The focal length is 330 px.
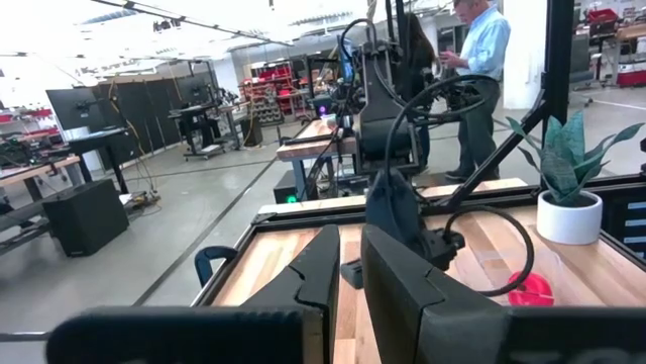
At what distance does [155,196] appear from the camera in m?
3.96

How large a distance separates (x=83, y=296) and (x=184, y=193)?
194.6 cm

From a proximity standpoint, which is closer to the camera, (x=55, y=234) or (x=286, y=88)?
(x=55, y=234)

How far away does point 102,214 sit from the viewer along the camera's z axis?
10.033ft

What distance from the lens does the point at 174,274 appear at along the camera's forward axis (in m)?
2.39

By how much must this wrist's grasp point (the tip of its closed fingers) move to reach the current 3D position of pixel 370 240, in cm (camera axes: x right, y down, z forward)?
(0.3, -0.4, -1.7)

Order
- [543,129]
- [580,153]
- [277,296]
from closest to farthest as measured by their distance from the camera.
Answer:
[277,296]
[580,153]
[543,129]

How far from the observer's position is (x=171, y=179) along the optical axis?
478.1cm

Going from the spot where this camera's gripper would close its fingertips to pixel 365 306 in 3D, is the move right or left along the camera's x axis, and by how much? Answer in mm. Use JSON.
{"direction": "right", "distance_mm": 56}

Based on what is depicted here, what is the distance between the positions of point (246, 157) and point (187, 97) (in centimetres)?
128.6

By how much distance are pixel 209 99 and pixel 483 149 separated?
13.791ft

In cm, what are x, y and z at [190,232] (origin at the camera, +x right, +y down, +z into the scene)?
(-126.2, 43.6, 304.5)

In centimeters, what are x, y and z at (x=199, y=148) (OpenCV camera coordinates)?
(-212.4, -62.5, 549.8)

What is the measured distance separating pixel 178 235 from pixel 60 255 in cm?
112.3

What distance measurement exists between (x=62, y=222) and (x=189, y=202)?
1227 millimetres

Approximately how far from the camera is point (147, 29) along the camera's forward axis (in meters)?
4.73

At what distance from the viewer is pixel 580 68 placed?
4.53 m

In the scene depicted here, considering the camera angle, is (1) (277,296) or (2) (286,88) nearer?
(1) (277,296)

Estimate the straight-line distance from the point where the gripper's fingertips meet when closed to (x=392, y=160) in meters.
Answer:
0.33

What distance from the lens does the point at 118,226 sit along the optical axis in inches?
127.41

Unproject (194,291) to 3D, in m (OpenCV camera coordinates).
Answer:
(-0.866, 0.702, 2.149)

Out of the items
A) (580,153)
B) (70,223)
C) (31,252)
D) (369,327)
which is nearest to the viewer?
(369,327)

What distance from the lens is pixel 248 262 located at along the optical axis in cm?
72.7

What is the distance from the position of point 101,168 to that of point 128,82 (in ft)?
5.03

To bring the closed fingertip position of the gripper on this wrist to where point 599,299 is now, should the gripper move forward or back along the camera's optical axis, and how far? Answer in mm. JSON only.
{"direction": "forward", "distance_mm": 352}

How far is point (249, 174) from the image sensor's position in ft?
14.66

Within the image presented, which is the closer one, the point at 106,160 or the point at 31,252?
the point at 31,252
